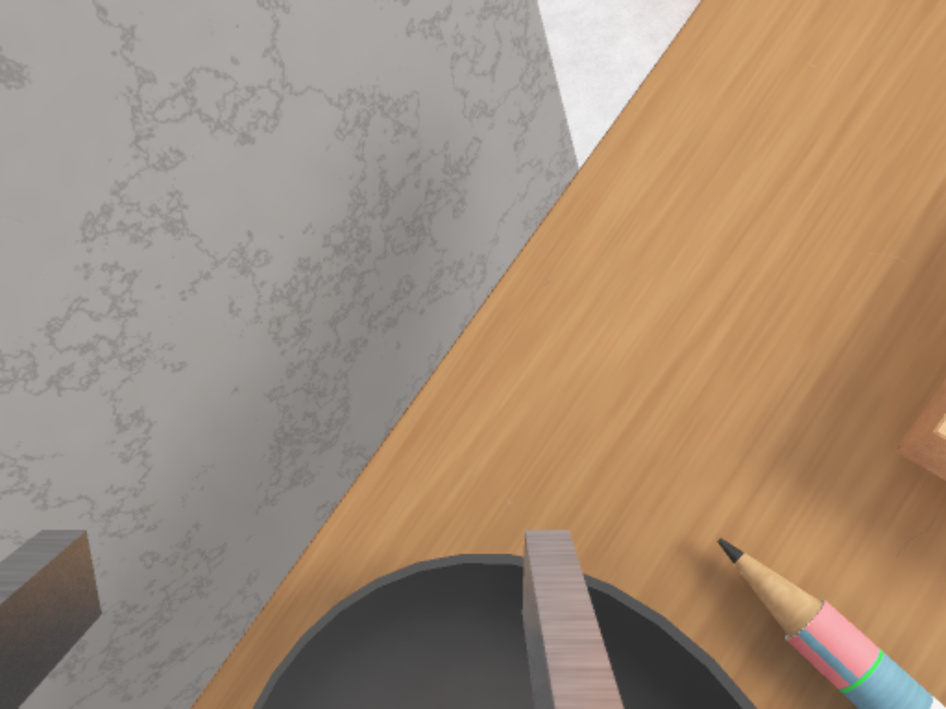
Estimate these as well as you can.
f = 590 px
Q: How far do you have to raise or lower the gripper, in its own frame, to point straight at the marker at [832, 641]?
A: Approximately 7.6cm down.
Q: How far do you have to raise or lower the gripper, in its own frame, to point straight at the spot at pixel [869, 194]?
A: Approximately 5.8cm up.
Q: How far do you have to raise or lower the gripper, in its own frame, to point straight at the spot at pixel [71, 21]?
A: Approximately 16.6cm up.
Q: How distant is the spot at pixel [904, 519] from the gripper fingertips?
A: 20.4cm, roughly.
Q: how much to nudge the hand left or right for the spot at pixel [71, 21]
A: It comes to 22.5cm left.
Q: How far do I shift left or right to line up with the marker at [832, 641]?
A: Approximately 13.7cm right.
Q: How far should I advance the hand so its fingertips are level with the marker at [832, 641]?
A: Close to 7.1cm.
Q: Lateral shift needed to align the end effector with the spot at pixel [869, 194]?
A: That's 18.7cm right.
